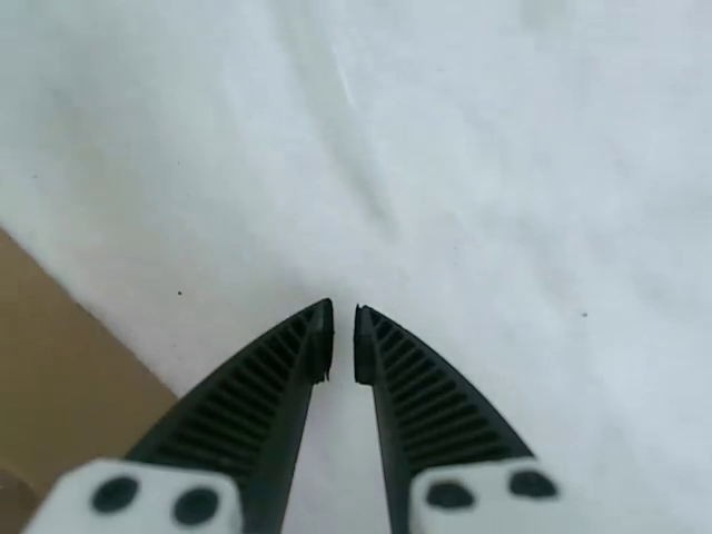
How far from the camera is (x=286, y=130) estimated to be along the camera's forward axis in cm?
13.0

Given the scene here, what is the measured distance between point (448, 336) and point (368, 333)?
0.03 m

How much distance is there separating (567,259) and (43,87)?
0.476 feet

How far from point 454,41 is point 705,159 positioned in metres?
0.07

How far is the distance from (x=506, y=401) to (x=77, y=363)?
120 mm

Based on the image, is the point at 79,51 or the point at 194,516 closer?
the point at 194,516

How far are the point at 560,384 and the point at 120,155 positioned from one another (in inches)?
5.38

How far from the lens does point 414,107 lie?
0.12m

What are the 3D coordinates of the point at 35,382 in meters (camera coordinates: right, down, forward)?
(-0.076, 0.029, 0.122)

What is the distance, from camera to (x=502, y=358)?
0.466 feet

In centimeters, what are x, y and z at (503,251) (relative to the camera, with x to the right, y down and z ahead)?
(4.0, -0.2, 13.2)

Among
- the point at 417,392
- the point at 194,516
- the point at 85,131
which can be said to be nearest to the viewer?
the point at 194,516

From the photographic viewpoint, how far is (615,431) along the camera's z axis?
0.14m

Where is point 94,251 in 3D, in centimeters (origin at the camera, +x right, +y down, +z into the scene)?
(-7.5, -0.3, 14.8)

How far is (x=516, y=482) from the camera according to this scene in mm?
78

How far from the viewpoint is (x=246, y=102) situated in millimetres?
129

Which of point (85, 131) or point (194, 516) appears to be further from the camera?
point (85, 131)

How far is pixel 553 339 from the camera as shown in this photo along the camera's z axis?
0.14 meters

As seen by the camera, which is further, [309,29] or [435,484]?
[309,29]

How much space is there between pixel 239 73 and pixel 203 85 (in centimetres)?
1.0

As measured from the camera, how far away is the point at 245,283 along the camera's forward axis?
145mm

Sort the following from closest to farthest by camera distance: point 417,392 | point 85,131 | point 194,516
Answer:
point 194,516
point 417,392
point 85,131

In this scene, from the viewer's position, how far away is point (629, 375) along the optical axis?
138 millimetres
